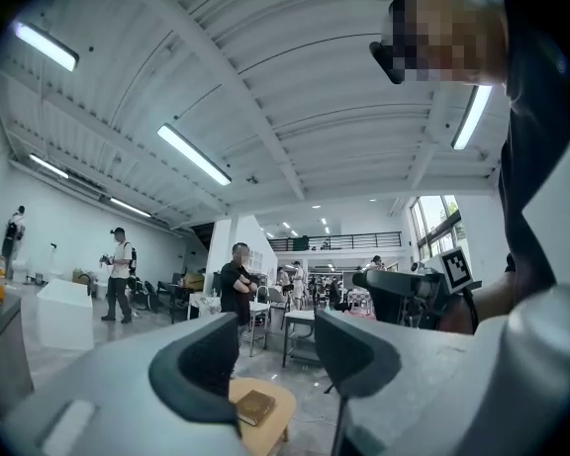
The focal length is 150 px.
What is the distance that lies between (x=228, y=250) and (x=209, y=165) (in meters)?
1.812

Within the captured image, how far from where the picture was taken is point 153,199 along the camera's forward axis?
308.7 cm

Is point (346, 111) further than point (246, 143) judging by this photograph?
No

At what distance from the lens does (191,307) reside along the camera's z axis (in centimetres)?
230.5

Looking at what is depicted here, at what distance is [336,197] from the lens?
2510mm

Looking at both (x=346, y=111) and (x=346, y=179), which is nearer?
(x=346, y=111)

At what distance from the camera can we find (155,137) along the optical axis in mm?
1533

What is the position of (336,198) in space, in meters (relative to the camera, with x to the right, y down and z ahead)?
(0.895, -0.519, 2.507)

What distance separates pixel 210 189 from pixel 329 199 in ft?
7.662

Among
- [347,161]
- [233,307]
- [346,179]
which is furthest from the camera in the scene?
[346,179]

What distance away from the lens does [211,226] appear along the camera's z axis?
4197mm

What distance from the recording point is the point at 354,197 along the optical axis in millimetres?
2425

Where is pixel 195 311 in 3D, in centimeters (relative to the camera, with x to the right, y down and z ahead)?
(-164.6, 151.5, 222.1)

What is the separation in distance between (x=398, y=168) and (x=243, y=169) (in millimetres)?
2430

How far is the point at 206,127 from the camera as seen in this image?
1526 mm

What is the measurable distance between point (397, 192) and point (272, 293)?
2.848 metres

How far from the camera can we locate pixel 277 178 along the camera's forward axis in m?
2.503

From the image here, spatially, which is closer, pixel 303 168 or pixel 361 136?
pixel 361 136

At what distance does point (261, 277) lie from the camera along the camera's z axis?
3018 mm

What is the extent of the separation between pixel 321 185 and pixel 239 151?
4.818ft

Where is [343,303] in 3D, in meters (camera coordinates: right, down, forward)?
(1.416, 1.760, 3.157)

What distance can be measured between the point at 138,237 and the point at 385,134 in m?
6.105

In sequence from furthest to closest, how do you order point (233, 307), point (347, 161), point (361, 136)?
point (347, 161) → point (361, 136) → point (233, 307)
